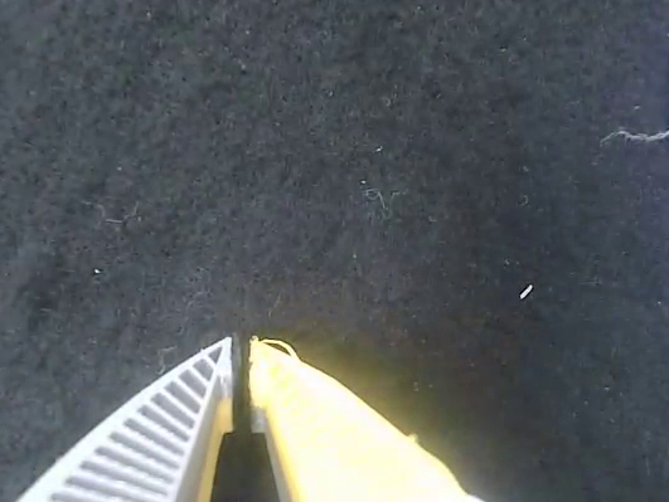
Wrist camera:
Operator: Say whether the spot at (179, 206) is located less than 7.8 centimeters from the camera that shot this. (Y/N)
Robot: N
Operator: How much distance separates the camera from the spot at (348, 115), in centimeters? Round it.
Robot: Its depth is about 15 centimeters.
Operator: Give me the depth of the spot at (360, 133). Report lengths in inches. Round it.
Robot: 6 inches from the camera.
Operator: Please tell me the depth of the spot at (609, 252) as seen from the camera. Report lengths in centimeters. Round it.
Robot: Maybe 16 centimeters.
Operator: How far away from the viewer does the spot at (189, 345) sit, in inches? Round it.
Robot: Roughly 5 inches from the viewpoint.
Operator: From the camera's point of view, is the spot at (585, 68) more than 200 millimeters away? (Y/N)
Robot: N
